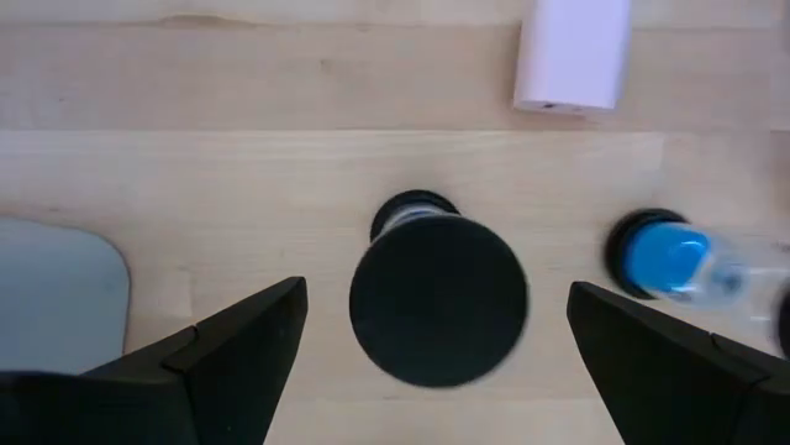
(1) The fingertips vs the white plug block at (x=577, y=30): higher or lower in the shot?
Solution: Lower
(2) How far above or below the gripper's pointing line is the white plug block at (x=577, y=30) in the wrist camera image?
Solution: Up: 7.5 cm
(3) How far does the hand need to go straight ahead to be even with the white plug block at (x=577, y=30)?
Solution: 8.3 cm
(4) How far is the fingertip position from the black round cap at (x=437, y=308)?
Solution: 1.2 cm
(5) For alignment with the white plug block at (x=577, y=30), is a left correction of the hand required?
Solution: Nope
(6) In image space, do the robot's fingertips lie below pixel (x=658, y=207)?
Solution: Yep
